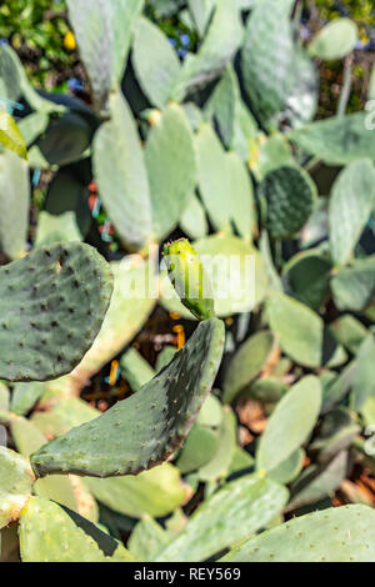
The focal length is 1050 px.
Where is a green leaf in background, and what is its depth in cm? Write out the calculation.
Position in the image: (290, 424)
Opposite edges: (263, 468), (316, 377)
Span in pixels = √((316 − 263)² + (468 − 377)²) = 105 px
True span ≈ 18.0 cm
Distance from the camera = focal length × true span / span in pixels = 1050 × 18.0 / 105 = 180.0 cm
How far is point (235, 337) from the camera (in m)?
1.966
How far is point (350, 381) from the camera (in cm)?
190.3
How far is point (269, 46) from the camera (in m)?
2.029
